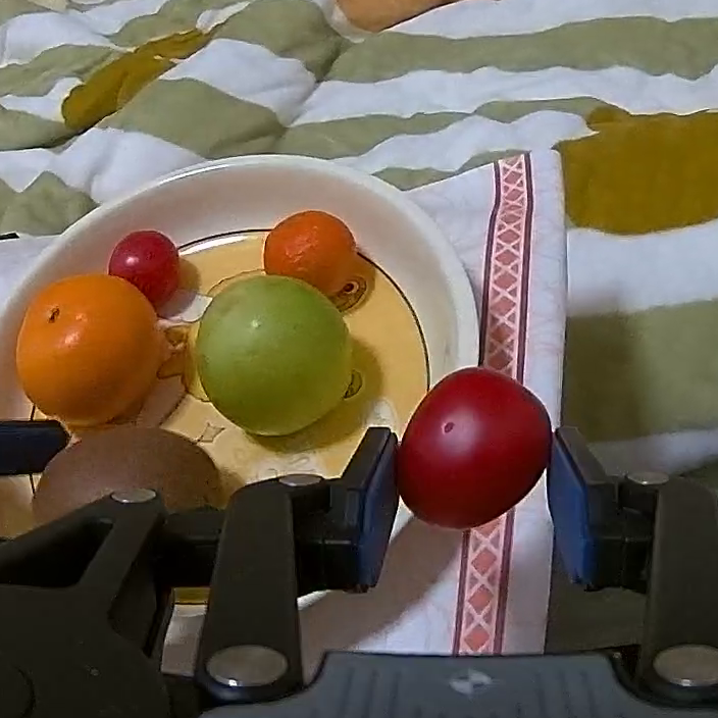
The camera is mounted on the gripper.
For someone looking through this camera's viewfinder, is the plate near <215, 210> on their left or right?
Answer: Left.
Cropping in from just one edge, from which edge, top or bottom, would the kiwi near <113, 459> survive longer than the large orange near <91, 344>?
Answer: Top.
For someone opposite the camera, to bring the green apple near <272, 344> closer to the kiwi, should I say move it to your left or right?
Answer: Right.
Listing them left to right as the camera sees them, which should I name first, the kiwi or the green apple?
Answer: The kiwi.
